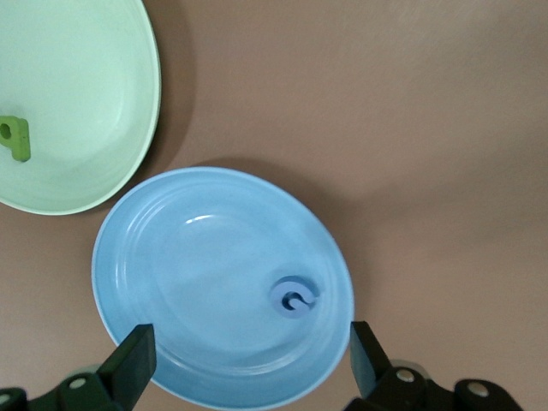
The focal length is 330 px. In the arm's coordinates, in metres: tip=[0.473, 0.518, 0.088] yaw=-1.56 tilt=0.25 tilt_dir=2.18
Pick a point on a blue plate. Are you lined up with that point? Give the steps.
Blue plate: at (208, 254)
Going straight down, the gripper lands at: (284, 257)
Gap right in the picture ≈ -0.061 m
Gap up in the picture ≈ -0.002 m
Picture right, in the arm's axes = (cos(yaw), sin(yaw)) = (cos(-1.56), sin(-1.56)) = (0.011, -1.000)
Picture up, in the arm's axes = (-sin(yaw), cos(yaw)) = (1.000, 0.011)
Move = gap right × picture right + gap up × picture up = -0.061 × (0.011, -1.000) + (-0.002) × (1.000, 0.011) = (-0.003, 0.061) m
Target = tip + move = (0.473, 0.518) + (-0.003, 0.061) = (0.470, 0.579) m
Distance to move = √((-0.003)² + 0.061²) = 0.061 m
Lined up (within 0.02 m)? 0.061 ≥ 0.02, so no
